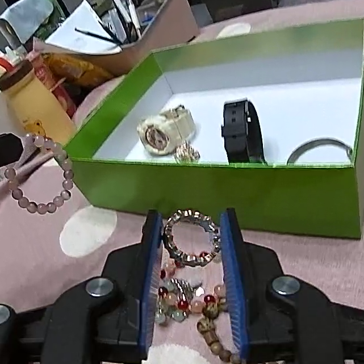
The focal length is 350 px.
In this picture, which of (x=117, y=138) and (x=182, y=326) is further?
(x=117, y=138)

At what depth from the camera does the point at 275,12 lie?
53.3cm

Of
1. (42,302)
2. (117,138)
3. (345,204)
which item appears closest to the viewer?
(345,204)

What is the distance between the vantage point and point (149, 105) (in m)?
0.437

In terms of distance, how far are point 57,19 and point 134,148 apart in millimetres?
488

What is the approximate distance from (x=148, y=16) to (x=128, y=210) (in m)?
0.422

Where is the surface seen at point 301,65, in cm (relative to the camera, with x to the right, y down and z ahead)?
(13.1, -12.5, 35.3)

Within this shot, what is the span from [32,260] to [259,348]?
33.6 cm

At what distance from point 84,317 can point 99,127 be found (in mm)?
325

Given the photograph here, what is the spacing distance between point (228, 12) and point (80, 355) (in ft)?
6.375

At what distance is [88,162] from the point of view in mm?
297

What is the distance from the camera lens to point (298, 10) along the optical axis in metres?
0.505

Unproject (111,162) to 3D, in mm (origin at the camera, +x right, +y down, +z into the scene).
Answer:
(-58, -15, 281)

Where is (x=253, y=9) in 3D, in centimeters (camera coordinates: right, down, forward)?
(38.0, -90.6, 166.4)

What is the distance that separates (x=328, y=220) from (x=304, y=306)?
160mm

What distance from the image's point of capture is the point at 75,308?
0.072 meters

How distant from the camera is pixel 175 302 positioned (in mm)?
235

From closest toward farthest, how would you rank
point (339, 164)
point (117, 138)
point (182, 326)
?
point (339, 164), point (182, 326), point (117, 138)

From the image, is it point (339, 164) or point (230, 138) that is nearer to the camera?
point (339, 164)

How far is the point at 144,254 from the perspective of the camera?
0.313 ft

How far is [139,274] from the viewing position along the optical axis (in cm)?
8.8

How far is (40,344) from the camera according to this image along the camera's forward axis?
67 millimetres

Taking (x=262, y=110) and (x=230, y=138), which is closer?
(x=230, y=138)
